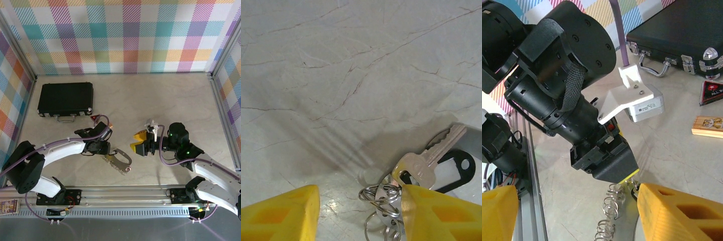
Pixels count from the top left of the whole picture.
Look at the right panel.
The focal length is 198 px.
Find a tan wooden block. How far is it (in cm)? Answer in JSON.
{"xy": [714, 126], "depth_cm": 28.8}
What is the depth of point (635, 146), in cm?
35.4
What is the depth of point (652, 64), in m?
0.506
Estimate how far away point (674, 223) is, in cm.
6.1
